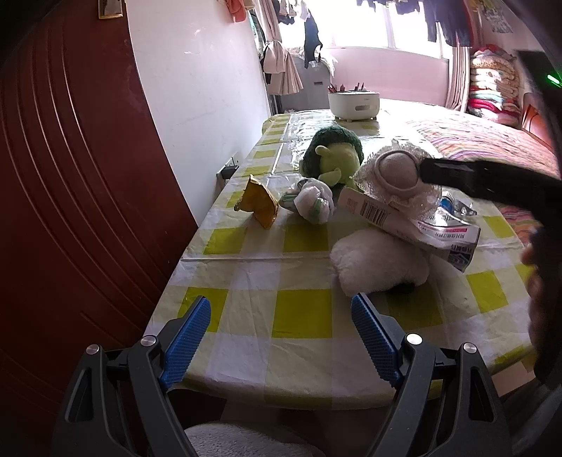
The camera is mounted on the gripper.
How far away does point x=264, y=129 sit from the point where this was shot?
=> Around 85.9 cm.
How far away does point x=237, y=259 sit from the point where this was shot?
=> Around 26.4 cm.
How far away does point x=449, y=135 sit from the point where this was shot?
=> Around 53.6 cm.
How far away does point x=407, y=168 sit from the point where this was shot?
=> Around 16.3 cm.
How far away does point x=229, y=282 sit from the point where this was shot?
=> Around 23.7 cm.
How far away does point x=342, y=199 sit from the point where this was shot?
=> Around 20.4 cm.
